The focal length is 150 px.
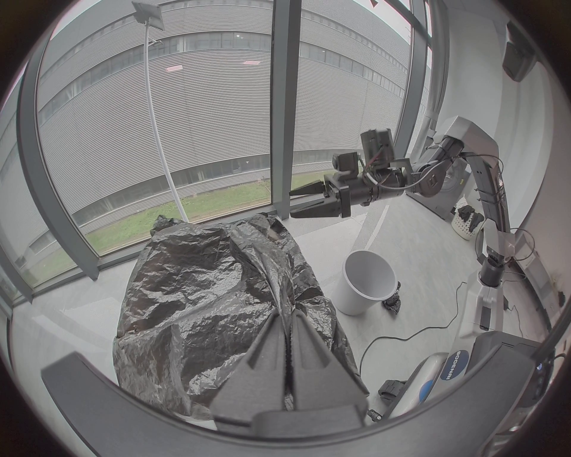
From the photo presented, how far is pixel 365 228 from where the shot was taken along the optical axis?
1039 millimetres

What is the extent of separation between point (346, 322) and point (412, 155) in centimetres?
184.1

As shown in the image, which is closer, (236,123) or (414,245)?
(236,123)

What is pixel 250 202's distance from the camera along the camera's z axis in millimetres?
1005

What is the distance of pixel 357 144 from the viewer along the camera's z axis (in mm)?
1096

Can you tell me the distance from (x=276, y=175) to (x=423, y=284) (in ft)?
3.662

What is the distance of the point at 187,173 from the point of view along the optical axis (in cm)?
69.1

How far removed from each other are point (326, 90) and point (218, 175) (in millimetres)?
830

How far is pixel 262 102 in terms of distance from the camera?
64.3cm

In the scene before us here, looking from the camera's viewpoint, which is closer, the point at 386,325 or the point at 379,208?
the point at 386,325

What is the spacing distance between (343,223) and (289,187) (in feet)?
1.524

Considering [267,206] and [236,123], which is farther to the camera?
[267,206]

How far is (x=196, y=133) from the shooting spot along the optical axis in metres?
0.596

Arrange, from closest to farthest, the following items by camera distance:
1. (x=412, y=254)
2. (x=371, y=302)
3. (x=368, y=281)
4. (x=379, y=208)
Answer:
(x=371, y=302), (x=368, y=281), (x=412, y=254), (x=379, y=208)

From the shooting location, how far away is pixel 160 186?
646 millimetres

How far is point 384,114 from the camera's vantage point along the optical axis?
993 millimetres

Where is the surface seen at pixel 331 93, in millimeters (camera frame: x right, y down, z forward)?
(279, -845, 741)

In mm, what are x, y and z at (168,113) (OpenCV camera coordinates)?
(-526, -514, 474)

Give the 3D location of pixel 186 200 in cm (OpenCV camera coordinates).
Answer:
(-57.1, -16.5, 77.3)

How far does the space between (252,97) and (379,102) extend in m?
1.029

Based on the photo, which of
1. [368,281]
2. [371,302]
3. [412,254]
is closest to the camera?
[371,302]

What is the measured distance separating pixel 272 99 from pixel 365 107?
0.768m

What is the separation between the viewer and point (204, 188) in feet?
2.598
